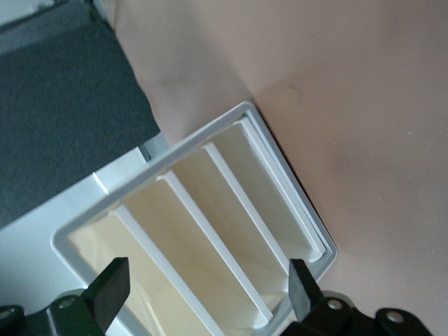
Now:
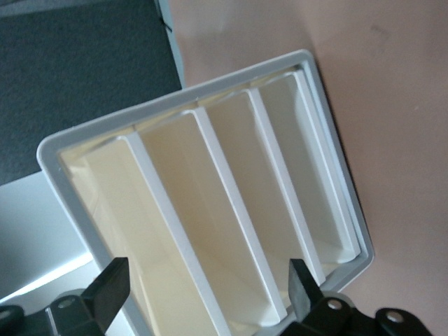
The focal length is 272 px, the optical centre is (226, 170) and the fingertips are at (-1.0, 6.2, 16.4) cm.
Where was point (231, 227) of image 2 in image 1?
[213, 255]
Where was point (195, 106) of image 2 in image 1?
[165, 171]
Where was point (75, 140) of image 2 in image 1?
[77, 224]
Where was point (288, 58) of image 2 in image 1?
[233, 112]
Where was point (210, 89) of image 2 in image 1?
[174, 155]
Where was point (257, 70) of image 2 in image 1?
[209, 129]
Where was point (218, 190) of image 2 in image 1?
[197, 231]
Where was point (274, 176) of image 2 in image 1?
[241, 206]
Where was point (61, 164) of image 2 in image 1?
[70, 244]
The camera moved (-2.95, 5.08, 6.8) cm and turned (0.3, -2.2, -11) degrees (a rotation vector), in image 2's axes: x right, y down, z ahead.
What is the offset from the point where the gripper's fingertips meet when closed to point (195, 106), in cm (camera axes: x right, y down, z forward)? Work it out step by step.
Match in image 1: (165, 171)
Lens distortion: small
With the camera's turn undone = (165, 171) rotated by (-0.3, 2.2, 11) degrees = (177, 162)
Shift in y = 162 − 106 = 56 px
Pixels from centre = 162 − 170 = -8 px
Depth = (focal length × move down − pixels from centre × move ahead) / shift = (272 × 5.08 − (-8) × 6.8) / 56 = (1381.76 − (-54.4)) / 56 = 1436.16 / 56 = 25.6 cm
Right of the camera = (x − centre x) × depth / focal length = (195 − 226) × 25.6 / 272 = -2.9 cm
Down from the camera = (y − centre y) × depth / focal length = (106 − 170) × 25.6 / 272 = -6.0 cm
Offset = (right, down, depth) − fingertips = (-2.9, -6.0, 25.6) − (-1.0, 6.2, 16.4) = (-1.9, -12.2, 9.2) cm
Would closing now pinch that exact spot? no
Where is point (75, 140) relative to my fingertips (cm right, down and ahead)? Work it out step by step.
Match in image 1: (77, 224)
Lens distortion: small
With the camera's turn undone = (77, 224) rotated by (-0.3, 2.2, 11) degrees = (83, 196)
Shift in y = 196 − 140 = 56 px
Pixels from centre = 196 − 170 = 26 px
Depth = (focal length × move down − pixels from centre × move ahead) / shift = (272 × 5.08 − 26 × 6.8) / 56 = (1381.76 − 176.8) / 56 = 1204.96 / 56 = 21.5 cm
Right of the camera = (x − centre x) × depth / focal length = (75 − 226) × 21.5 / 272 = -11.9 cm
Down from the camera = (y − centre y) × depth / focal length = (140 − 170) × 21.5 / 272 = -2.4 cm
Offset = (right, down, depth) − fingertips = (-11.9, -2.4, 21.5) − (-1.0, 6.2, 16.4) = (-10.9, -8.6, 5.1) cm
Would closing now pinch that exact spot? no
